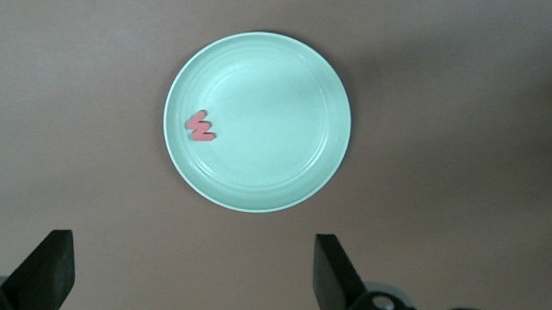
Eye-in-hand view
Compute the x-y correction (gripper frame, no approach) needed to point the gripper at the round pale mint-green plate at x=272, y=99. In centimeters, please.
right: 6.7, up: 3.6
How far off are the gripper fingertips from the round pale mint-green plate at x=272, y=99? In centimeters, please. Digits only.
30.4
